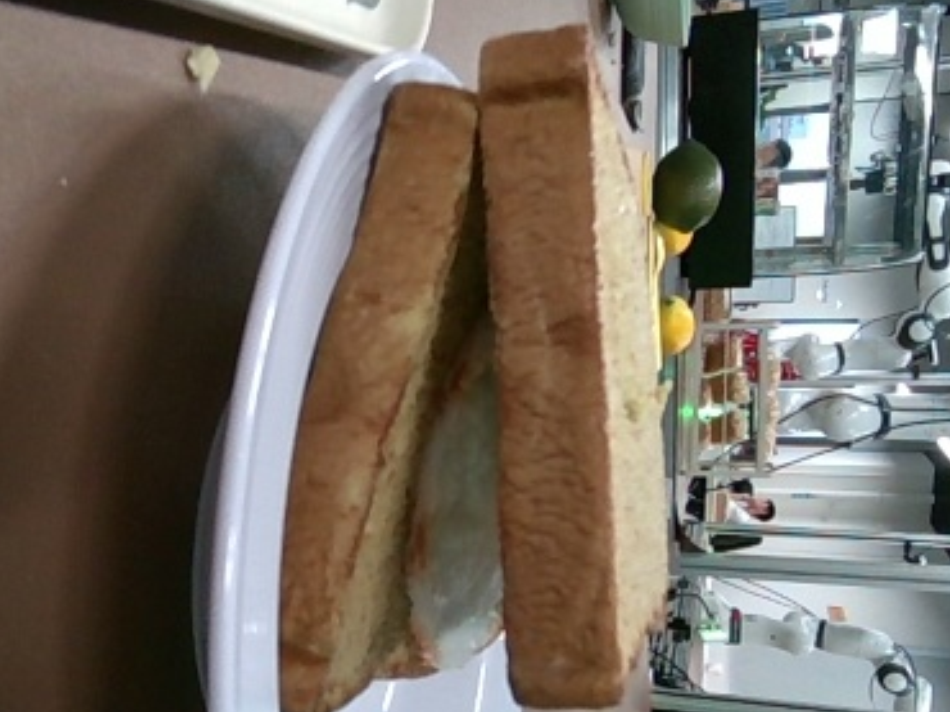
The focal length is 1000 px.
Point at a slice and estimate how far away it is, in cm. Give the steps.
Position in the image: (571, 248)
Edges: (560, 29), (593, 705)
Apparent size = √((593 - 560)² + (705 - 29)²) = 677 px
True size ≈ 11.3 cm
Depth = focal length · true size / apparent size = 1000 · 11.3 / 677 = 16.7 cm
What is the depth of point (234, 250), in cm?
20.0
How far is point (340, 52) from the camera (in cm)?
23.9
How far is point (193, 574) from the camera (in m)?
0.181
